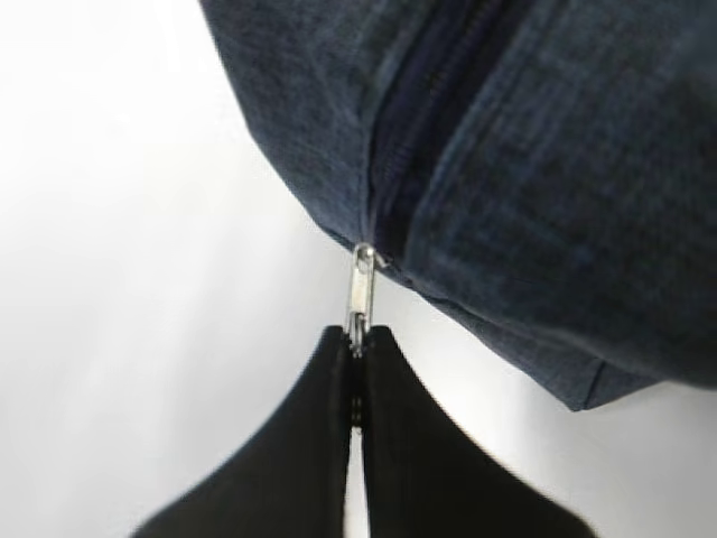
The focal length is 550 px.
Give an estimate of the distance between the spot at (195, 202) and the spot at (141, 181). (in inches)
1.5 inches
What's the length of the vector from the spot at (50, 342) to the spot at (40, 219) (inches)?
2.8 inches
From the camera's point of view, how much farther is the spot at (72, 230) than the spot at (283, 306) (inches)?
2.3 inches
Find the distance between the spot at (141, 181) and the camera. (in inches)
11.3 inches
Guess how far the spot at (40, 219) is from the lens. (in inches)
12.3 inches
